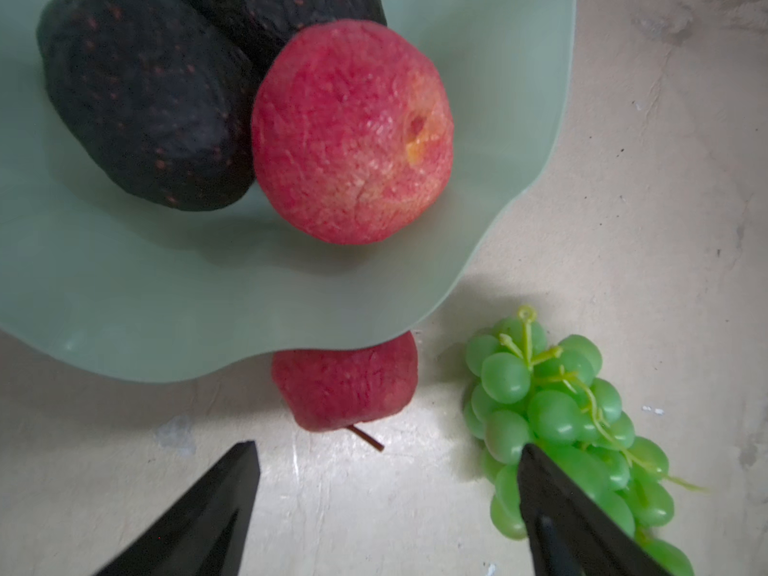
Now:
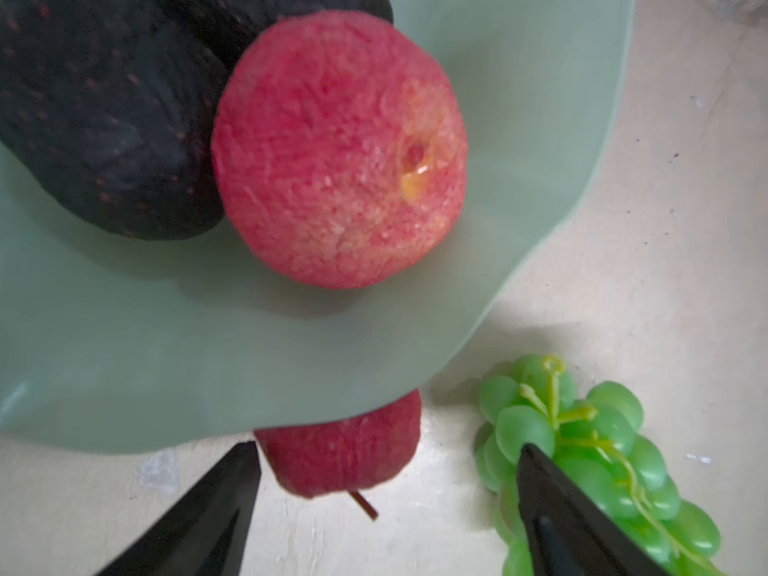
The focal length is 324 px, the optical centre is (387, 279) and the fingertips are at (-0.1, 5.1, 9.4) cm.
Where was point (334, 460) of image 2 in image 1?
[350, 387]
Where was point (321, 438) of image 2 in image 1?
[338, 369]
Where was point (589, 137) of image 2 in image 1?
[546, 125]
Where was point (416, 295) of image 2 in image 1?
[412, 253]
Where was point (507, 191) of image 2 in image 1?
[483, 166]
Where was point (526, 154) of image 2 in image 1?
[498, 138]
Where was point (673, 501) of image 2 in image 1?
[629, 434]
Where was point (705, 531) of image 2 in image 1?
[656, 458]
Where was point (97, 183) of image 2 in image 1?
[156, 152]
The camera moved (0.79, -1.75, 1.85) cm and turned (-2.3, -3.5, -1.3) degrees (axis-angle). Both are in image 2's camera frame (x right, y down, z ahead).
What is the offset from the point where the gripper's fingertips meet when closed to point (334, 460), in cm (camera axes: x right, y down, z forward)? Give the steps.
In image 1: (350, 387)
Lens distortion: small
Without the rotation = (350, 387) rotated by (2.3, 3.5, 1.3) degrees = (368, 372)
Shift in y = 372 - 460 = -88 px
Pixels from centre = 372 - 279 = 93 px
Depth = (focal length * move down - pixels from centre * move ahead) / shift = (324 * (-1.75) - 93 * 1.85) / (-88) = (-567 - 172.05) / (-88) = -739.05 / (-88) = 8.4 cm
Right of the camera ~ -1.4 cm
Down from the camera ~ 4.4 cm
Offset = (right, down, depth) - fingertips = (-1.4, 4.4, 8.4) - (-0.1, 5.1, 9.4) = (-1.3, -0.7, -1.0) cm
If I closed now, would that point be between the fingertips? maybe
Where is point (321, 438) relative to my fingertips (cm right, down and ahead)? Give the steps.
In image 1: (338, 369)
Lens distortion: small
Without the rotation = (338, 369) rotated by (2.3, 3.5, 1.3) degrees = (357, 354)
Shift in y = 354 - 438 = -84 px
Pixels from centre = 354 - 279 = 75 px
Depth = (focal length * move down - pixels from centre * move ahead) / shift = (324 * (-1.75) - 75 * 1.85) / (-84) = (-567 - 138.75) / (-84) = -705.75 / (-84) = 8.4 cm
Right of the camera ~ -1.7 cm
Down from the camera ~ 3.8 cm
Offset = (right, down, depth) - fingertips = (-1.7, 3.8, 8.4) - (-0.1, 5.1, 9.4) = (-1.6, -1.3, -1.0) cm
If I closed now, would that point be between the fingertips? maybe
